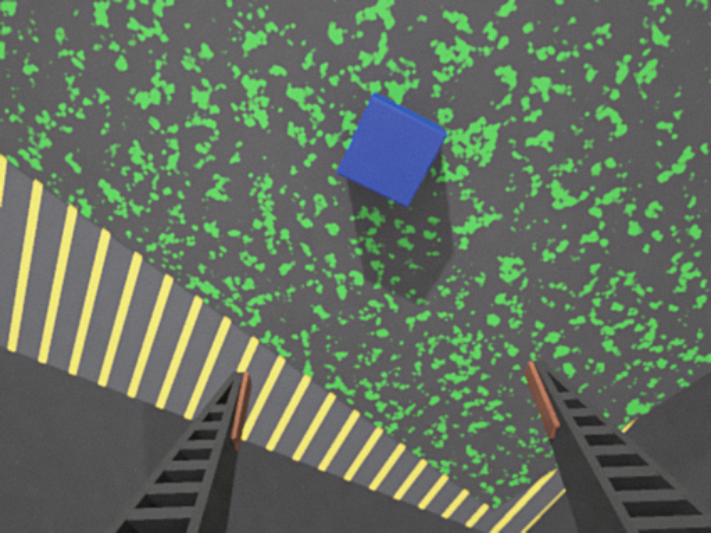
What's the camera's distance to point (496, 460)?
About 32.4 cm

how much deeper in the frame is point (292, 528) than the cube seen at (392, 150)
About 142.3 cm

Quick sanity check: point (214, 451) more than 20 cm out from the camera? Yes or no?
No

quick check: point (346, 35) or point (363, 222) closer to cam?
Point (346, 35)

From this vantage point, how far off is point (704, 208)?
About 24.1 cm

